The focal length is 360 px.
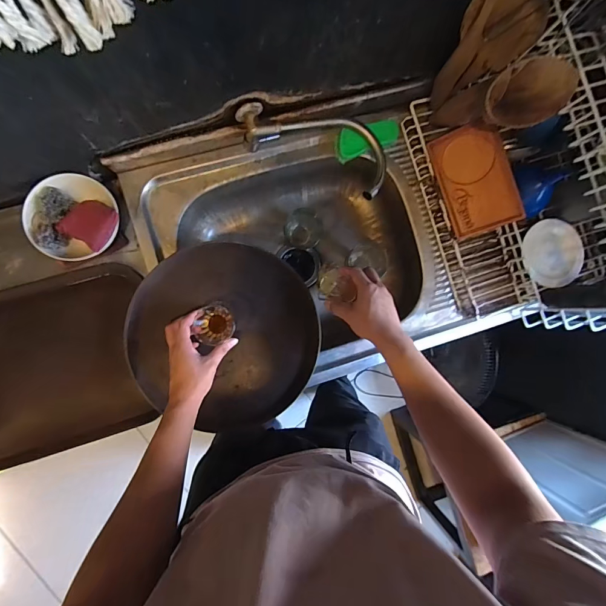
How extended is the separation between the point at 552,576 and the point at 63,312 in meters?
0.803

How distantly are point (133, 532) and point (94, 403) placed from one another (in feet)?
1.255

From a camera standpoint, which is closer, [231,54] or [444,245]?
[231,54]

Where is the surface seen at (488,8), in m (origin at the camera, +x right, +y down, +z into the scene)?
(0.257, -0.407, 0.491)

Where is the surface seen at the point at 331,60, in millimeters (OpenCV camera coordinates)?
(43, -365, 535)

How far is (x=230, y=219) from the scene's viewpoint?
791mm

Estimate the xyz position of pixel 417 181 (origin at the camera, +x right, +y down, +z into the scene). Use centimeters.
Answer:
(23.1, -24.4, 71.5)

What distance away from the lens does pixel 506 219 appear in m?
0.656

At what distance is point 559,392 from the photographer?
3.159ft

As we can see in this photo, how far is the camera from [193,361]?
1.851 feet

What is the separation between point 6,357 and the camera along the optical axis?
0.673m

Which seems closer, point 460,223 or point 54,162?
point 54,162

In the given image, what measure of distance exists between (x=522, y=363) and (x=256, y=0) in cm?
108.1

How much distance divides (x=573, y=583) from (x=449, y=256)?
0.558 meters

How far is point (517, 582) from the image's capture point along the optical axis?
0.867 ft

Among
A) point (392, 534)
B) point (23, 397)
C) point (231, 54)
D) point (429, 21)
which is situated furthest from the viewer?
point (23, 397)

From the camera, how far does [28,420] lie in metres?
0.677

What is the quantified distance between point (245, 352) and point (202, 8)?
499 millimetres

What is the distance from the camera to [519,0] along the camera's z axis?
47.3 centimetres

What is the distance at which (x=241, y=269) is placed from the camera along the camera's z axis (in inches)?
25.96

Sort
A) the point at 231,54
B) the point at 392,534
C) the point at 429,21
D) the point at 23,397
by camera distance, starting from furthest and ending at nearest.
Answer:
the point at 23,397
the point at 429,21
the point at 231,54
the point at 392,534

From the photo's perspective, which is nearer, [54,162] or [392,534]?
[392,534]

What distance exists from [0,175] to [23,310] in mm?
249
